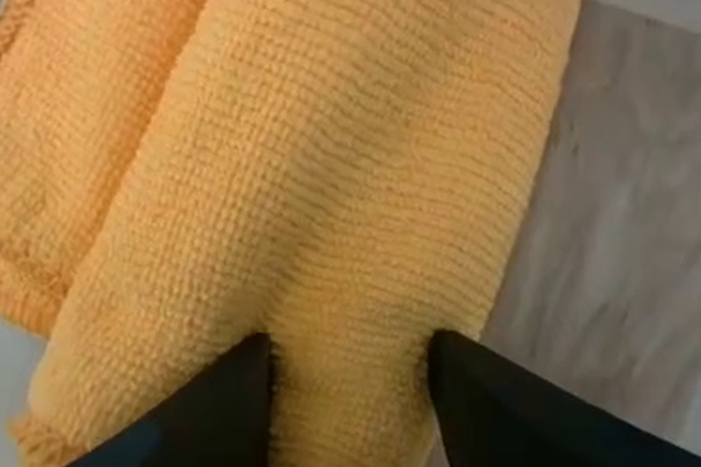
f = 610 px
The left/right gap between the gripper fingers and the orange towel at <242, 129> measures 1.8 centimeters to the left.
